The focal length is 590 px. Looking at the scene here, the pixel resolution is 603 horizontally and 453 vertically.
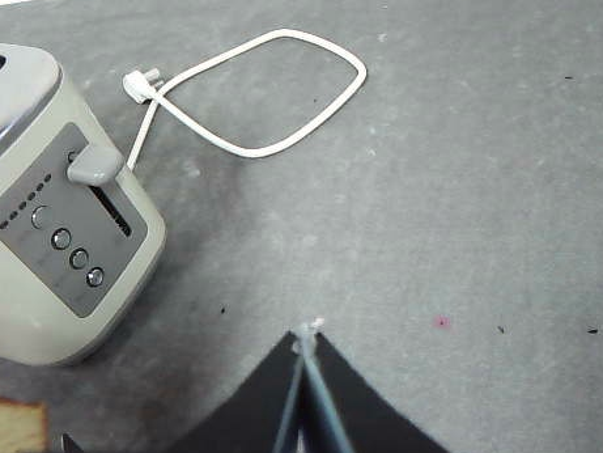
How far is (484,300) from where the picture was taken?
0.390 m

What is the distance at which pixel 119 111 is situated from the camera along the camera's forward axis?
64.4 cm

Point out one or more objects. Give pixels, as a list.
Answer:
- white power cord (266, 100)

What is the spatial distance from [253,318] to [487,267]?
6.67 inches

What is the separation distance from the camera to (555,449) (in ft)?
1.054

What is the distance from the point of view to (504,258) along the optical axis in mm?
405

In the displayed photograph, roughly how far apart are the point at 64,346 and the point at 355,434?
1.196 ft

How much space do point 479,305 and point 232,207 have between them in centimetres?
22.4

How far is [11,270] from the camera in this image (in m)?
0.351

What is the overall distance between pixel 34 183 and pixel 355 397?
1.008ft

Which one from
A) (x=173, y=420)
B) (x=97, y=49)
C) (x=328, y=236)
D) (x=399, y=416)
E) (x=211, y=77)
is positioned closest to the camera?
(x=399, y=416)

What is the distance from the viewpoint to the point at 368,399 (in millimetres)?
97

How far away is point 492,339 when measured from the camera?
14.59 inches

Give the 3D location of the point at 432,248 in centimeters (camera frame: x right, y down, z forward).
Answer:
(9.5, 1.6, 42.7)

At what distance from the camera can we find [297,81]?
598mm

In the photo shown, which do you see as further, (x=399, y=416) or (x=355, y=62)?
(x=355, y=62)

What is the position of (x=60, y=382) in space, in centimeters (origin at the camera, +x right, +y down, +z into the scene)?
(-17.5, 11.4, 43.4)

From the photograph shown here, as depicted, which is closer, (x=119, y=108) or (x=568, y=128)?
(x=568, y=128)
